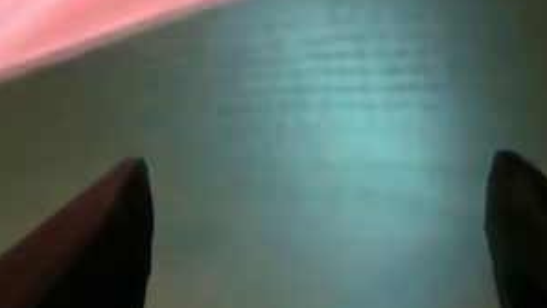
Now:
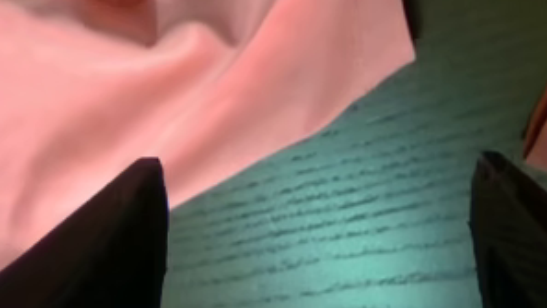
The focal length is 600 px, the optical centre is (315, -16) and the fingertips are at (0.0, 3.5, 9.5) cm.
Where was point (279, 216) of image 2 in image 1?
[298, 70]
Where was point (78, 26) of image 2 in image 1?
out of view
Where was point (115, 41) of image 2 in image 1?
out of view
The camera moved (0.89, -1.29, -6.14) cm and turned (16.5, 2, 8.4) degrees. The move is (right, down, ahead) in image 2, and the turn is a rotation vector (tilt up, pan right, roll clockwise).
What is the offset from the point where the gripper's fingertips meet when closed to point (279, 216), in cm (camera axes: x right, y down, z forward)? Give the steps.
Match in image 1: (298, 70)
Lens distortion: small
Without the rotation = (298, 70) rotated by (-16.5, -2, -8.4) degrees = (302, 262)
Parallax in y = 262 − 216 = 46 px
Pixels from centre = 262 − (-16) = 278 px
Depth = (focal length × move down − pixels from centre × move ahead) / parallax = (600 × (-1.29) − 278 × (-6.14)) / 46 = (-774 − (-1706.92)) / 46 = 932.92 / 46 = 20.3 cm
Right of the camera = (x − centre x) × depth / focal length = (279 − 315) × 20.3 / 600 = -1.2 cm
Down from the camera = (y − centre y) × depth / focal length = (216 − (-16)) × 20.3 / 600 = 7.8 cm
Offset = (right, down, depth) − fingertips = (-1.2, 7.8, 20.3) − (0.0, 3.5, 9.5) = (-1.2, 4.3, 10.8) cm
Between the fingers? no
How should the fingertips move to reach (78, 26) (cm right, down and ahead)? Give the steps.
Match in image 1: out of view, so can't triangulate
Depth ≈ 19.2 cm
Right of the camera = (x − centre x) × depth / focal length = (78 − 315) × 19.2 / 600 = -7.6 cm
Down from the camera = (y − centre y) × depth / focal length = (26 − (-16)) × 19.2 / 600 = 1.3 cm
Offset = (right, down, depth) − fingertips = (-7.6, 1.3, 19.2) − (0.0, 3.5, 9.5) = (-7.6, -2.2, 9.7) cm
Between the fingers? no
